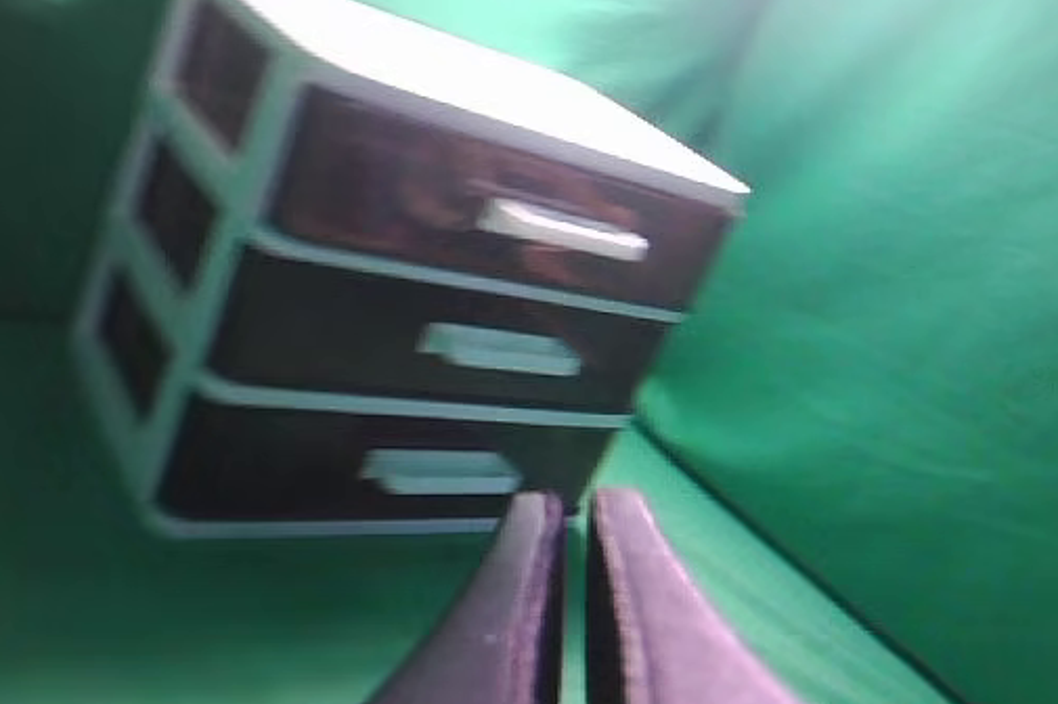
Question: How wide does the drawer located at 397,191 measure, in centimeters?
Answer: 7.8 cm

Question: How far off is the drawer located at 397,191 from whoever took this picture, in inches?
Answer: 22.3 in

